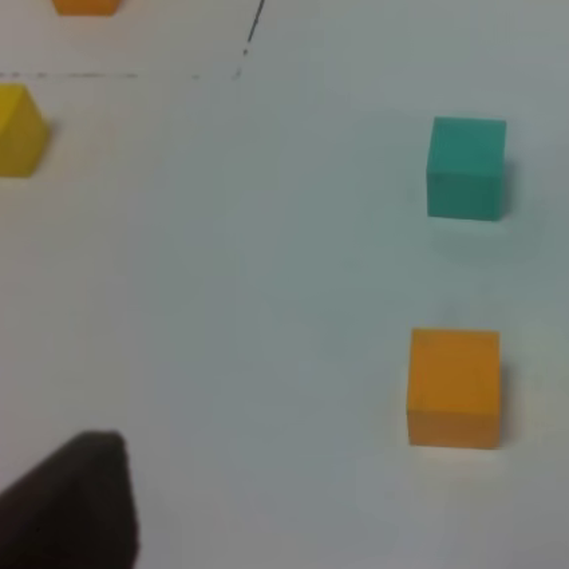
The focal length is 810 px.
Q: Must the end effector translate rightward to align with the orange cube at (454, 387)? True or false?
A: true
Q: Should the hand be moved left or right to match up with the teal cube at (465, 168)?
A: right
Q: The orange cube at (454, 387) — how far ahead of the fingertips along the approach axis (mm)? Roughly is fine.
A: 204 mm
Q: What is the depth gap between the gripper fingertips and the teal cube at (465, 168), along the approach direction only (mm)? Roughly is fine.
A: 314 mm
